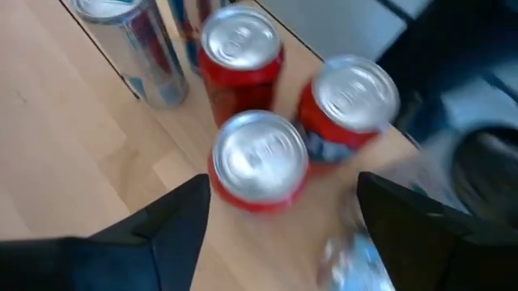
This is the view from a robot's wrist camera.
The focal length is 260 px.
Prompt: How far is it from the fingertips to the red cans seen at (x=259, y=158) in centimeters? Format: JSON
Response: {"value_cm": 4.3}

